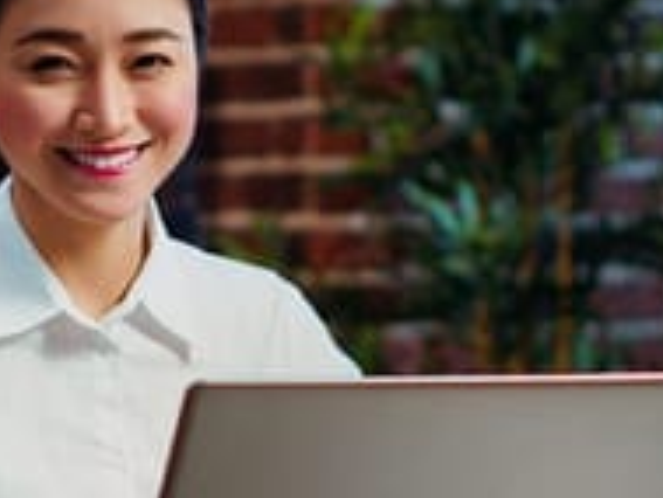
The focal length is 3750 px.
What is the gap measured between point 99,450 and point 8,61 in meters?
0.29

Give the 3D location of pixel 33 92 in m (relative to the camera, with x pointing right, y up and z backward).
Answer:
(-0.21, 0.11, -2.70)

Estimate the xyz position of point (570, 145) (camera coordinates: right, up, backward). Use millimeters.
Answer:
(306, 133, -4824)

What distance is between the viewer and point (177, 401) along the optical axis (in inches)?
108

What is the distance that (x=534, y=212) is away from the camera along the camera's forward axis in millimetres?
4806

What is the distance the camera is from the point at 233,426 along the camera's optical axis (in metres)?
2.11

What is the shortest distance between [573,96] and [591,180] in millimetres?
156

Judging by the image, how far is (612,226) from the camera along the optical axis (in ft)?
16.1

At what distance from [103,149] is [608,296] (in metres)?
2.37

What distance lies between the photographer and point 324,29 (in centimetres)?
487

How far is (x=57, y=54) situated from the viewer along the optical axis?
271 centimetres

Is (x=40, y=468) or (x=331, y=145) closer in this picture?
(x=40, y=468)

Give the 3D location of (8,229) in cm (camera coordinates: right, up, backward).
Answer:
(-24, 1, -274)

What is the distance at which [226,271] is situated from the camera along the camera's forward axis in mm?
2847

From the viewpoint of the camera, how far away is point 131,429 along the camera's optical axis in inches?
107

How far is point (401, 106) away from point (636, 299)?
1.67 ft

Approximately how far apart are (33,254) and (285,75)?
86.7 inches

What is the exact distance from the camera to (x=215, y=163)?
198 inches

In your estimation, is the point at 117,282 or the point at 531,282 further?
the point at 531,282

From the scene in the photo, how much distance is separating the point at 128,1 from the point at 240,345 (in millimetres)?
280
